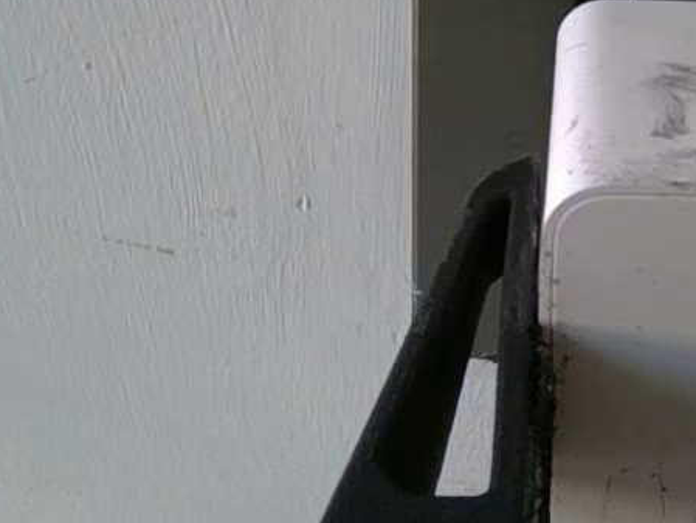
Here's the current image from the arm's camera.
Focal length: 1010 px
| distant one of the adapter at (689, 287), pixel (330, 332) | pixel (330, 332) |
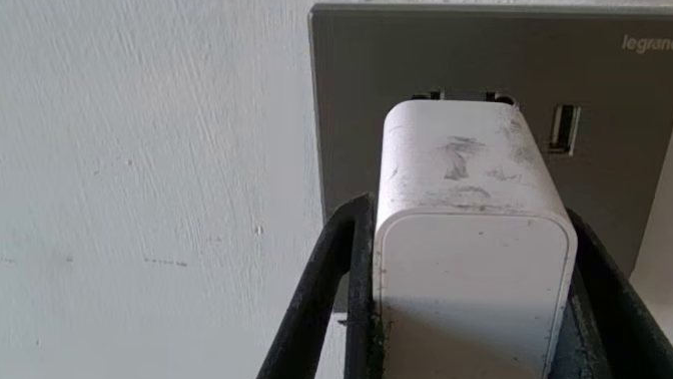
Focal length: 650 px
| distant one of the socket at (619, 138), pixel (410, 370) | socket at (619, 138) |
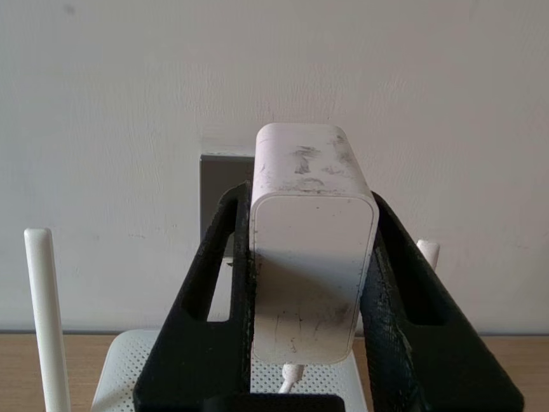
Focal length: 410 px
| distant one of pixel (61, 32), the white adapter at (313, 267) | pixel (61, 32) |
